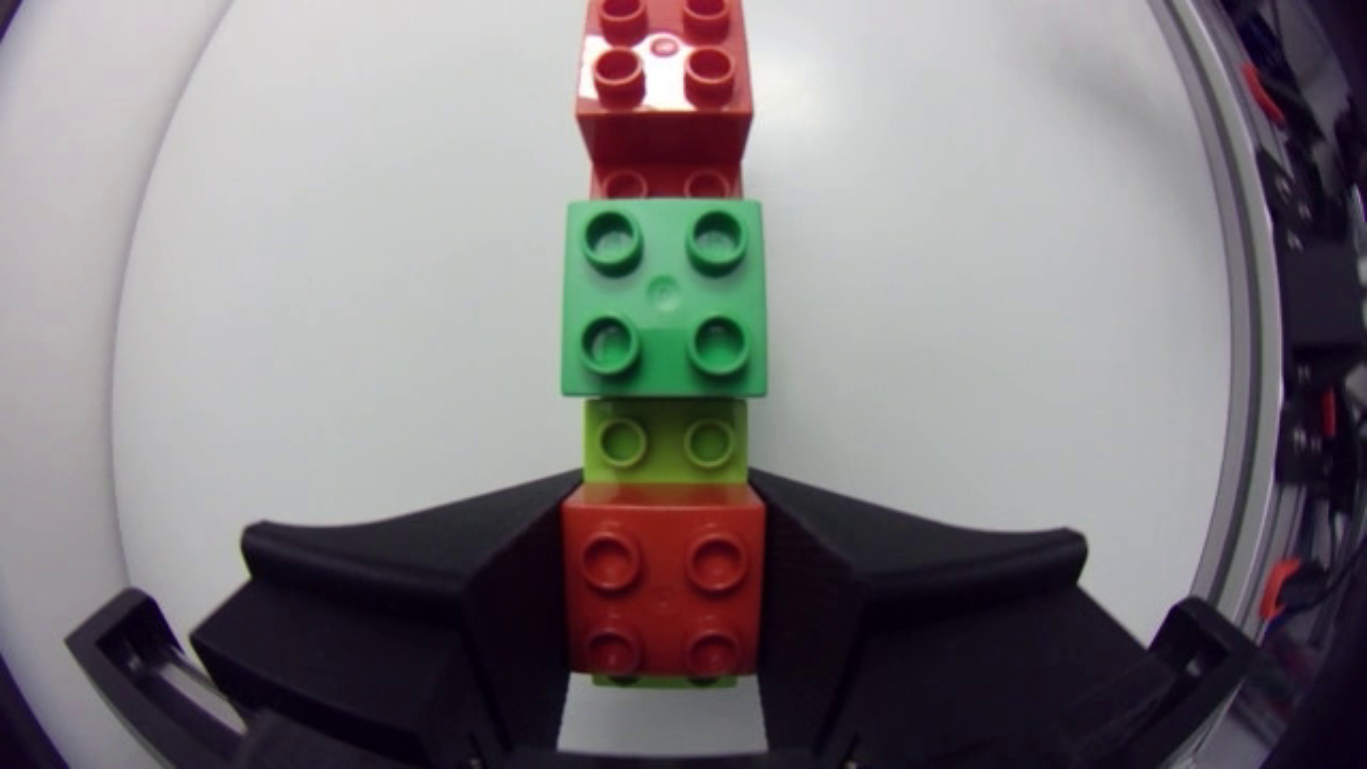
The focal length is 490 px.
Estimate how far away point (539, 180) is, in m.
0.168
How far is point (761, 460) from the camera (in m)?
0.146
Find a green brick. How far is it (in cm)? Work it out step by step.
Position in the image: (663, 334)
Opposite edges: (564, 297), (763, 297)
Apparent size = 763 - 564 = 199 px
Actual size ≈ 3.2 cm
Depth = focal length × actual size / apparent size = 490 × 3.2 / 199 = 7.9 cm
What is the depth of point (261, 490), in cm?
18.5
